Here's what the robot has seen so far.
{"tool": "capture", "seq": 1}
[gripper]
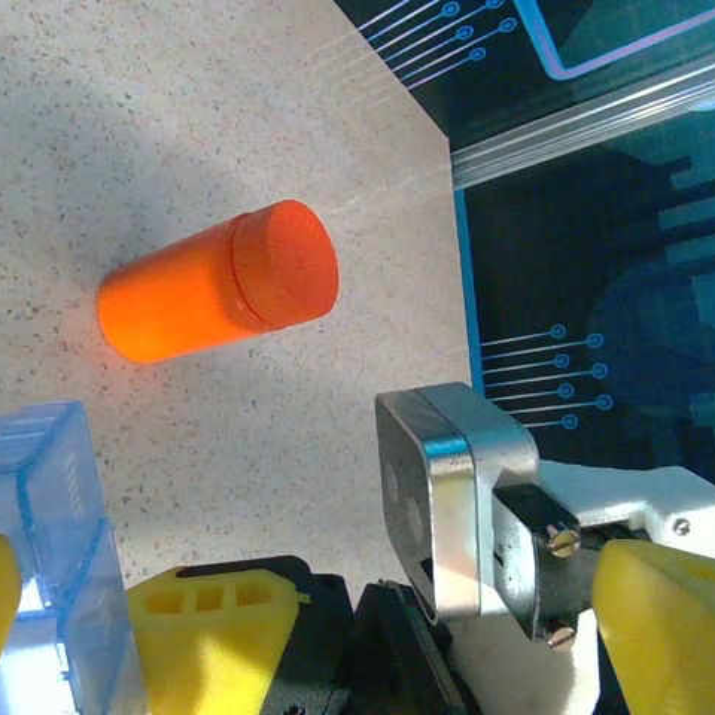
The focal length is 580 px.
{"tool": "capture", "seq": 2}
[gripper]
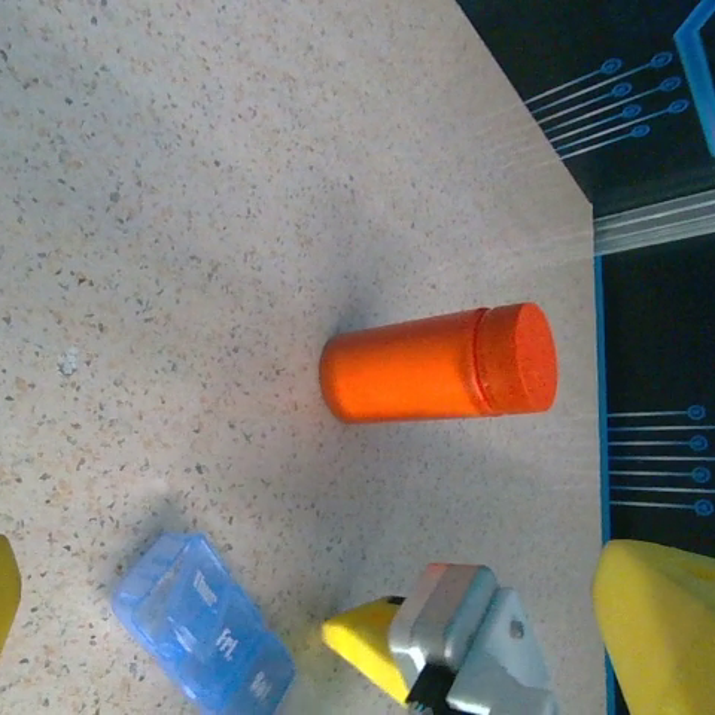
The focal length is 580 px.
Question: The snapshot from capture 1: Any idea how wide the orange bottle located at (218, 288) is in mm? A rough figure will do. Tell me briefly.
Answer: In reality, the orange bottle located at (218, 288) is 49 millimeters wide.

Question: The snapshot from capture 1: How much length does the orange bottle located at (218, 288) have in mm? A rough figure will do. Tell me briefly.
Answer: In real life, the orange bottle located at (218, 288) is about 120 millimeters long.

